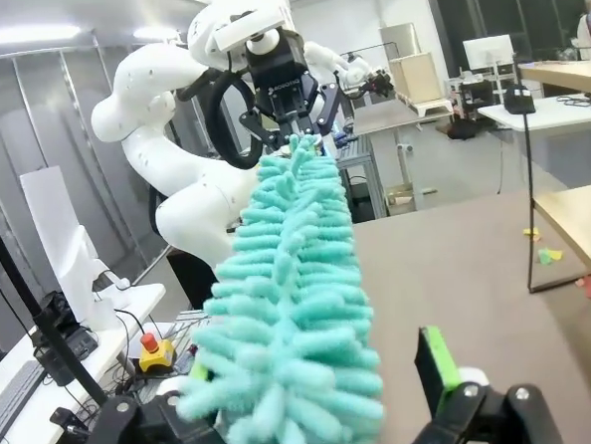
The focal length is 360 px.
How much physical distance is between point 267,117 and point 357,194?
89.71 inches

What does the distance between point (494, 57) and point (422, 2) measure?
1.41 meters

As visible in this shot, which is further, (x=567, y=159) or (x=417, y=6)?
(x=417, y=6)

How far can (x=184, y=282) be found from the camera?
8.056ft

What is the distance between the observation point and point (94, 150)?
3192 mm

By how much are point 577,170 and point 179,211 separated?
3.21 meters

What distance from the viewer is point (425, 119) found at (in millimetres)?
1836

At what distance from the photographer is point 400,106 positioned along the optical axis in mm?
2372

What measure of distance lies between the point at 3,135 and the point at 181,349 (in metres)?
2.63

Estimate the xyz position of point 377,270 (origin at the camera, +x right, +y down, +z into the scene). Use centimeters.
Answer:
(16.2, 9.5, 69.3)

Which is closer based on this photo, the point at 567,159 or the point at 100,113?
the point at 100,113

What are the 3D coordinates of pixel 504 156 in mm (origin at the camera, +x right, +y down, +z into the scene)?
(2243, -712, 3351)

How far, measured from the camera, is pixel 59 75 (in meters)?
2.72

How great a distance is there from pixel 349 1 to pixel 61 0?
3.87 metres

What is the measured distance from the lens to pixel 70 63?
2.85 m

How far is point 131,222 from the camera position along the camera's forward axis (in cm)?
364.7

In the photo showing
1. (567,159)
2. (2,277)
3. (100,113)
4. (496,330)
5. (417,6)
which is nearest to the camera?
(496,330)

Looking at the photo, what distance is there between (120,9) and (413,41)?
4040 millimetres

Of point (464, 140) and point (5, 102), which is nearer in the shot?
point (5, 102)

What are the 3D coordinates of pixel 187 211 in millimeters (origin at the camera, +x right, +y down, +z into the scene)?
(-199, -20, 639)

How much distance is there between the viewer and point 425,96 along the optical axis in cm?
191.7

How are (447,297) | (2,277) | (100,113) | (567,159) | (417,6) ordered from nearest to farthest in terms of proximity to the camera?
(447,297), (100,113), (2,277), (567,159), (417,6)

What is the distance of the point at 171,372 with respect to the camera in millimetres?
782
